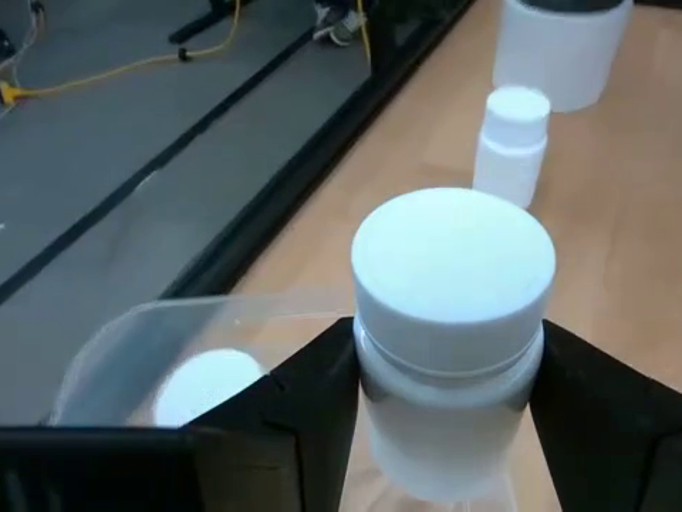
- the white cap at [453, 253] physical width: 3.1 cm
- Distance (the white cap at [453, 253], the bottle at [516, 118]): 19.4 cm
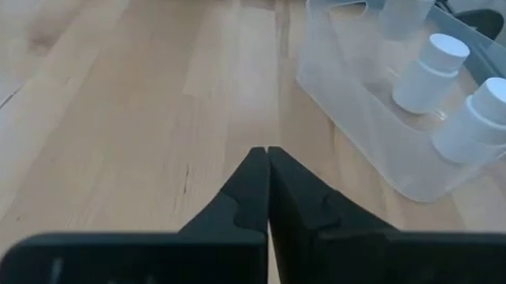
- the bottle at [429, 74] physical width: 4.0 cm
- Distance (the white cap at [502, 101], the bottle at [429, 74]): 6.6 cm
